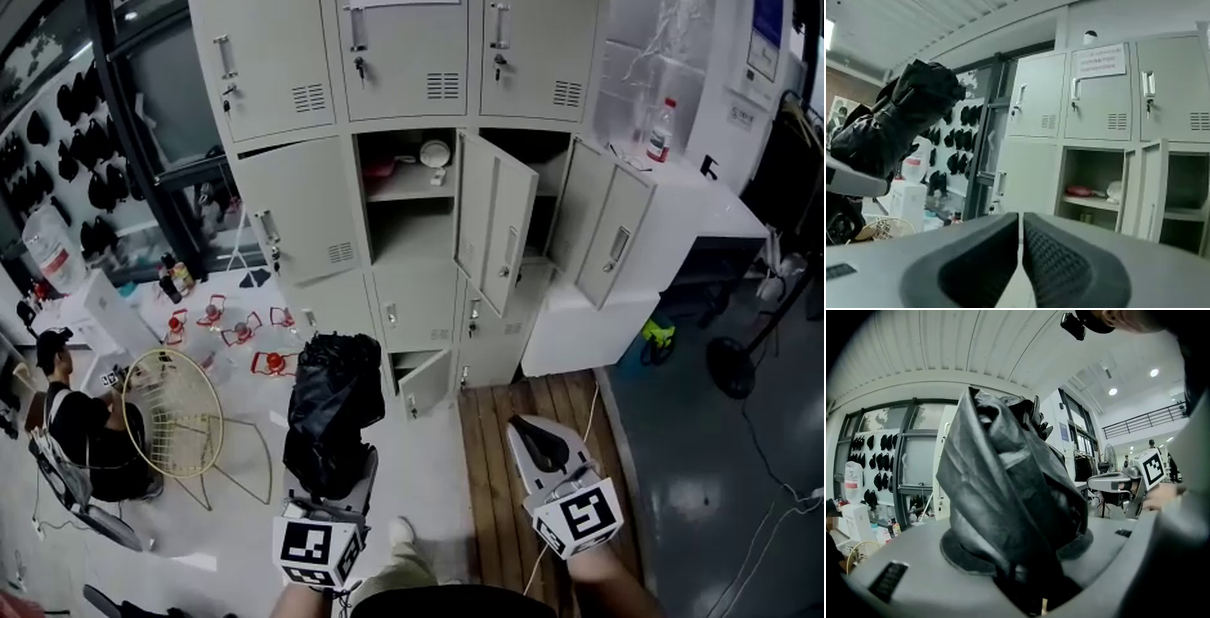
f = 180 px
Operator: Would you say the lockers at (1161, 157) is behind the spot at (973, 57), depth-wise, from the camera's view?
a: Yes
b: No
Robot: b
Operator: Which is nearest the camera out of the spot at (966, 68) and the spot at (1182, 142)?
a: the spot at (1182, 142)
b: the spot at (966, 68)
Robot: a
Operator: closer one? the spot at (936, 176) / the spot at (918, 112)
a: the spot at (918, 112)
b: the spot at (936, 176)
Robot: a
Operator: How far is the spot at (1136, 119) from where the picture was taken?
a: 90cm
b: 136cm
c: 59cm
Robot: c
Operator: How far apart, point to point, are the spot at (936, 176) and the lockers at (1161, 157)?
a: 277cm
b: 153cm
Robot: a
Operator: Where along the depth axis is the spot at (1183, 123), counting from the camera?
a: 31cm
b: 80cm
c: 49cm
Robot: c
